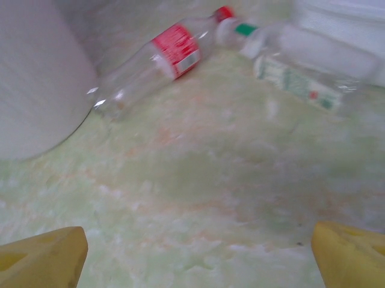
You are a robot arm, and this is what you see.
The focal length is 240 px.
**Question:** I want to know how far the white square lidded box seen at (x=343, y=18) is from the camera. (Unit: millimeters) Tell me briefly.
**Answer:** The white square lidded box seen at (x=343, y=18) is at a depth of 242 mm.

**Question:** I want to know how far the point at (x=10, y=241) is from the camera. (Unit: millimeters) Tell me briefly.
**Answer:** The point at (x=10, y=241) is at a depth of 289 mm.

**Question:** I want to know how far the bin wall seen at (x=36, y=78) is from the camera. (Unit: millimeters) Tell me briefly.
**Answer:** The bin wall seen at (x=36, y=78) is at a depth of 272 mm.

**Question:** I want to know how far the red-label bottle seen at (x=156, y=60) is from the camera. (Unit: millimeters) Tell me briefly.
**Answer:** The red-label bottle seen at (x=156, y=60) is at a depth of 327 mm.

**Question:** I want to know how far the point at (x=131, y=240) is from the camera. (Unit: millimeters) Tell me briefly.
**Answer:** The point at (x=131, y=240) is at a depth of 260 mm.

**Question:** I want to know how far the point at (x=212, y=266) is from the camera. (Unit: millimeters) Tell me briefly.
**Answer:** The point at (x=212, y=266) is at a depth of 232 mm.

